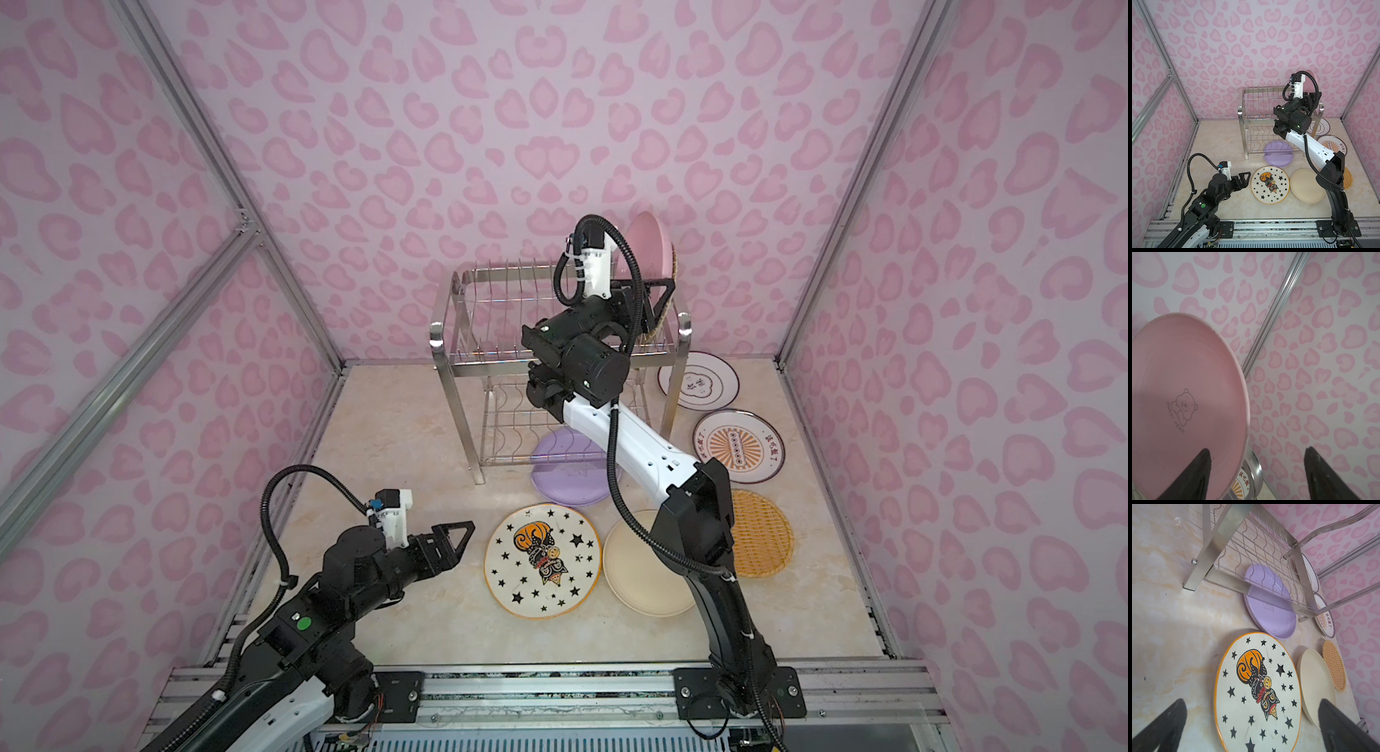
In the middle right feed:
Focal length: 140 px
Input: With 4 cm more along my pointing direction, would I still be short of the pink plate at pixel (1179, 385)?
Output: Yes
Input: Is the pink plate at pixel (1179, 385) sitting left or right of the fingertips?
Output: Left, that's it.
